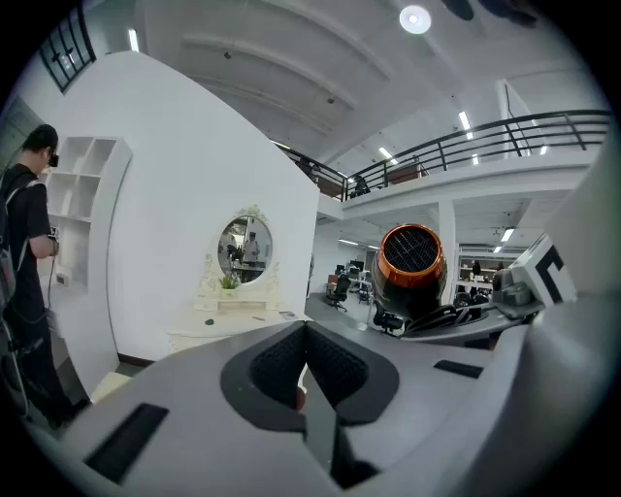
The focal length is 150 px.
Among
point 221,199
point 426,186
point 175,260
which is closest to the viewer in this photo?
point 175,260

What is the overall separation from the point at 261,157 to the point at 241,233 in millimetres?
727

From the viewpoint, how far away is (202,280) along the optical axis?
0.94 meters

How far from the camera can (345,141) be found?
3919mm

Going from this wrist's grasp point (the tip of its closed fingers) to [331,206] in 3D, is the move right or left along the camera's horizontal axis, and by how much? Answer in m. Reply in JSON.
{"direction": "right", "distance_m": 0.555}

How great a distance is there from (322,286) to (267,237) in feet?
12.96

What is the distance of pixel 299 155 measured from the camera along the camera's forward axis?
3.20m

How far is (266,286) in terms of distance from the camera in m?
1.22

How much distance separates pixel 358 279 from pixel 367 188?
3.73 meters

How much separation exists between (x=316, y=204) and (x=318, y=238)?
3.16 meters

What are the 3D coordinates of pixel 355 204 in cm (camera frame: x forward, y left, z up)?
(328.2, -111.2, 104.4)

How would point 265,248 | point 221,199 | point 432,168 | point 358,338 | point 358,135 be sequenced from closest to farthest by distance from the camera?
point 358,338 < point 221,199 < point 265,248 < point 432,168 < point 358,135

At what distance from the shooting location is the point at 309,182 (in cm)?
150.1

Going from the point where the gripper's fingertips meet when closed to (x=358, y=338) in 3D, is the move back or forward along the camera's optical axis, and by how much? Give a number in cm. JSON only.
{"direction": "back", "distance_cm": 3.9}

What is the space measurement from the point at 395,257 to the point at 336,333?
0.266 ft

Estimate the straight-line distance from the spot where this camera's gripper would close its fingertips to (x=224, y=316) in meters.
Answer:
1.06

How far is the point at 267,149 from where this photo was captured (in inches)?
48.16

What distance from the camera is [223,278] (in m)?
1.02

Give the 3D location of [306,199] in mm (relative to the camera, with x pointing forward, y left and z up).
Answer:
(1474, 24, 510)

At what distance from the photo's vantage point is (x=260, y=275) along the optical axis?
3.980 feet

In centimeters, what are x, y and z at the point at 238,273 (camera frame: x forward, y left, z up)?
(111.1, 56.8, -20.1)

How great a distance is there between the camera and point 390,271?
111 millimetres

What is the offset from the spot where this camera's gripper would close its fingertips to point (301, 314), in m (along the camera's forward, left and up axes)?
(1.069, 0.068, -0.503)

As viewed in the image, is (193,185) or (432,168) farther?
(432,168)

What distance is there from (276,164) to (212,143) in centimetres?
60.3

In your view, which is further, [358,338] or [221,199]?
[221,199]

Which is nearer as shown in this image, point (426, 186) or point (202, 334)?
point (202, 334)
